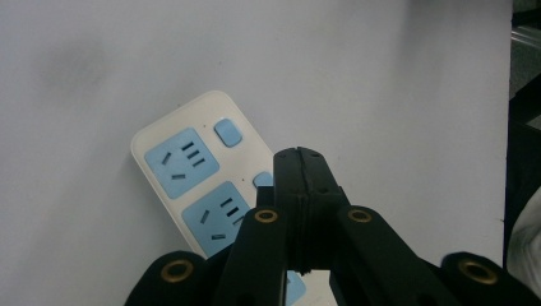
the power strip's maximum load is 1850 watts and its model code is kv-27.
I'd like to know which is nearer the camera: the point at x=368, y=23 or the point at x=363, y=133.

the point at x=363, y=133

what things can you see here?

there's a white and blue power strip, a black gripper, a pale surface, and some dark and white stuff at the right edge.

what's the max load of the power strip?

1850 watts

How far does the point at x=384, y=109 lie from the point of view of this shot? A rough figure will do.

The depth is 9 inches.

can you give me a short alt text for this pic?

black gripper over a power strip

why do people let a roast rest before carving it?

so it keeps more of its juices

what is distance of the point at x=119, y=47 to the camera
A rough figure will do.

Its depth is about 9 inches.

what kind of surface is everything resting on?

it's a plain, pale whitish surface with a few faint smudges.

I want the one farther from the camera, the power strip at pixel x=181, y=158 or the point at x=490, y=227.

The point at x=490, y=227 sits farther back.

